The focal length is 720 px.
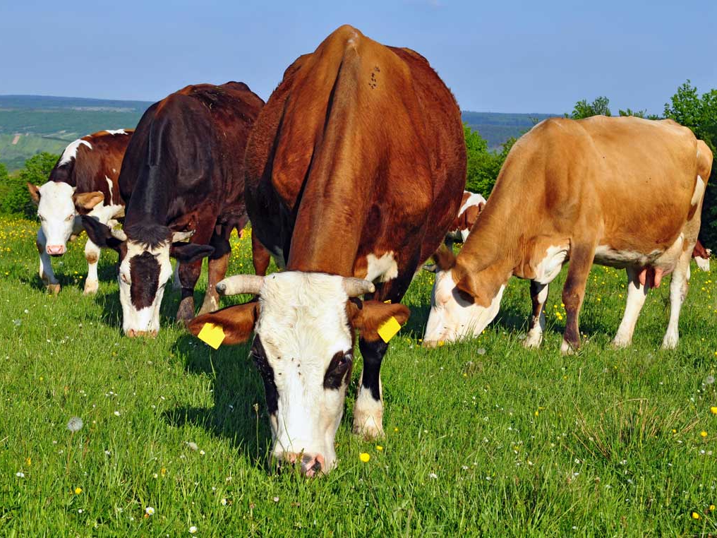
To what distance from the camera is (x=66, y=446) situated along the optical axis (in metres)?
4.29

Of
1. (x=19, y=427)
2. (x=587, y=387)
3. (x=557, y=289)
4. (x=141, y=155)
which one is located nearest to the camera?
(x=19, y=427)

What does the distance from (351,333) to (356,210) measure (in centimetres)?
89

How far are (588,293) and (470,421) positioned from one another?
23.0 feet

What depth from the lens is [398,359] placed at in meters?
6.92

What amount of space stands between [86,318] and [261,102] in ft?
17.9

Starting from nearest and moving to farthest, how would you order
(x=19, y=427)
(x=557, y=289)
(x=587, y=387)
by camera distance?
(x=19, y=427) → (x=587, y=387) → (x=557, y=289)

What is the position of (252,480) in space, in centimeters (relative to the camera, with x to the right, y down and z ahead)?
(-59, 118, 399)

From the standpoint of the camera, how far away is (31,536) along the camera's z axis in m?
3.26

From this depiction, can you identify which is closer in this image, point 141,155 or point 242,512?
point 242,512

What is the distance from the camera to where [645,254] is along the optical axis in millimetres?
9119

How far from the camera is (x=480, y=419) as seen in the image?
527 centimetres

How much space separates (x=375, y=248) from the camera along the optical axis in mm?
5415

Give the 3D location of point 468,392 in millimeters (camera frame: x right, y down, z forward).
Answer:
(925, 1037, 6020)

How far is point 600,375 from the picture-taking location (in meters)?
6.81

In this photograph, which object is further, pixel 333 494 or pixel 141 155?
pixel 141 155

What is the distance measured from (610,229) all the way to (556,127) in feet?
4.52

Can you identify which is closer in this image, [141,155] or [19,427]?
[19,427]

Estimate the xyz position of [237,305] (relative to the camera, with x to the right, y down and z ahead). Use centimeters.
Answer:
(-72, 22, 425)

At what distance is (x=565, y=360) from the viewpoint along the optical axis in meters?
7.48

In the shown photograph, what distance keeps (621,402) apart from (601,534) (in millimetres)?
2075

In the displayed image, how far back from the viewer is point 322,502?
3774 millimetres

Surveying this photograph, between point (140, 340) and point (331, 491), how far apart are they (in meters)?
4.22
